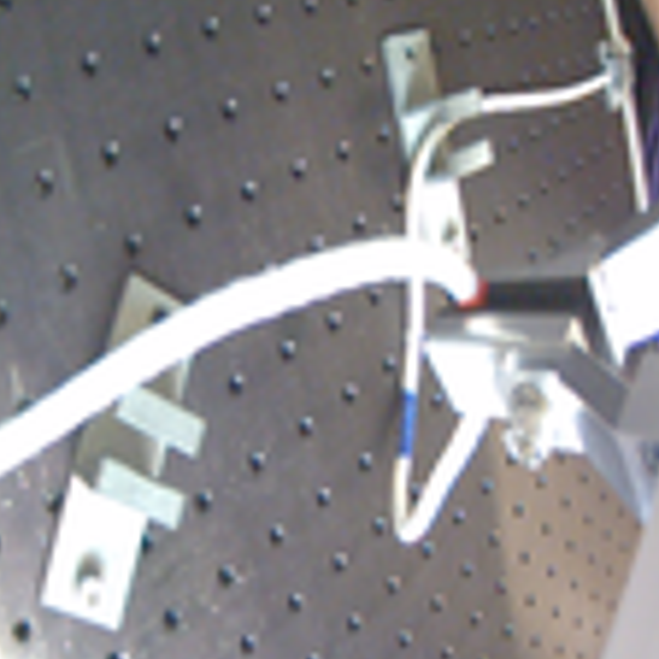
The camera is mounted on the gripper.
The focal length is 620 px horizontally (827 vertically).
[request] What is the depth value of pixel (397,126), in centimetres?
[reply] 27.7 cm.
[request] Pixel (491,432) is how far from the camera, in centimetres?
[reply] 31.9 cm.
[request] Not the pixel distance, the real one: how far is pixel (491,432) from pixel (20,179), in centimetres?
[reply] 24.4 cm.
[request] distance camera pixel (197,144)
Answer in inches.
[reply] 8.5 in.
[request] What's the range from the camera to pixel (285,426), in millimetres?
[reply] 239 mm.
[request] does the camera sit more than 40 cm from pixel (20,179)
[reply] No.
